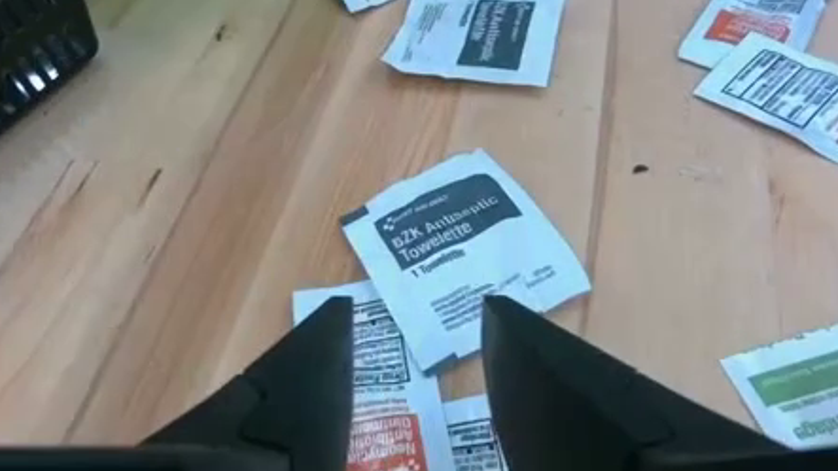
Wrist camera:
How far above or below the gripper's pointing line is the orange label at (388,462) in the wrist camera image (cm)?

down 4.3 centimetres

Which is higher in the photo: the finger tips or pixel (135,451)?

the finger tips

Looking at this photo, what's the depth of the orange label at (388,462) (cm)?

13.8 centimetres

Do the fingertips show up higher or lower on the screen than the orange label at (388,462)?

higher

